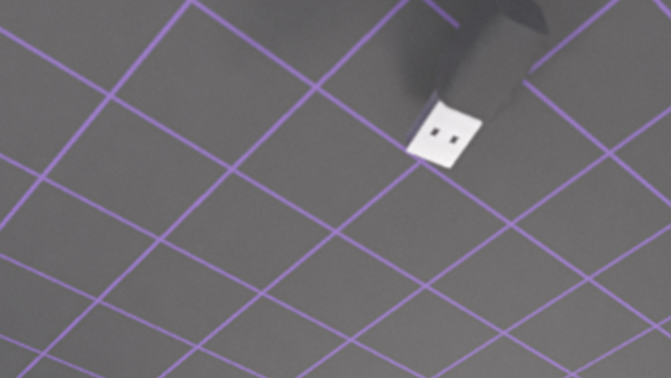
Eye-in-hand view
Q1. Determine the left-right offset of the plug at (478,72) from the fingertips. I need it in millimeters.
A1. 18 mm right.

Q2. Where does point (618,368) sit laterally compared with the fingertips? I need it in millimeters.
A2. 57 mm right.

Q3. How far apart are the fingertips and point (423,88)? I need it in millimeters.
A3. 39 mm.

Q4. Would point (618,368) remain out ahead of the end effector after it moves 60 mm forward? (Y/N)
A4. N.

